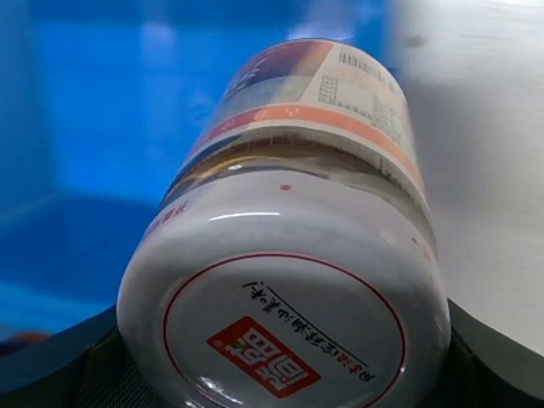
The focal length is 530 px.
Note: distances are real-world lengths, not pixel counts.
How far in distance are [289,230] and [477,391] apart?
38 millimetres

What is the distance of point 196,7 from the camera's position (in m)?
0.290

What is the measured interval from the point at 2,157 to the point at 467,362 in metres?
0.311

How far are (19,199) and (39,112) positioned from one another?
0.056 m

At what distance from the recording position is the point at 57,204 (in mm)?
357

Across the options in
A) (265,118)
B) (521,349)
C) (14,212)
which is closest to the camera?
(521,349)

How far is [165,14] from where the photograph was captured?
0.977 ft

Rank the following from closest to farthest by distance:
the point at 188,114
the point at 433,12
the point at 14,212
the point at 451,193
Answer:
the point at 433,12 < the point at 451,193 < the point at 188,114 < the point at 14,212

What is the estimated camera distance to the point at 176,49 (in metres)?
0.303

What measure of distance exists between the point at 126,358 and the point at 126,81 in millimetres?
245

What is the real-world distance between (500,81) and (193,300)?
0.692ft

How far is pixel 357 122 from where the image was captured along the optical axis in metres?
0.116

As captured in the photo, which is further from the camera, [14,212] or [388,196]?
[14,212]

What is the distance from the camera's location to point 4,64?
0.318m

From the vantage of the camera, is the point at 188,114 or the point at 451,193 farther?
the point at 188,114

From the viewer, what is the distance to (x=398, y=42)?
260 millimetres

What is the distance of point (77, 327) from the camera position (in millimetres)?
105

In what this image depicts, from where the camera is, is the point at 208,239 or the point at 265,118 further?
the point at 265,118

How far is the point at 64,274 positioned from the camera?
0.268m

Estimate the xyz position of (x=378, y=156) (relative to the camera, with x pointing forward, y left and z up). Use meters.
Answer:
(0.107, -0.022, 0.010)

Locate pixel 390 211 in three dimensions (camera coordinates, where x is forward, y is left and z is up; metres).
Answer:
(0.094, -0.021, -0.001)

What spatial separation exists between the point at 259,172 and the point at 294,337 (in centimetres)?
3.1

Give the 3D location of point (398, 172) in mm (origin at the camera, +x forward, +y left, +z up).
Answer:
(108, -26, 7)
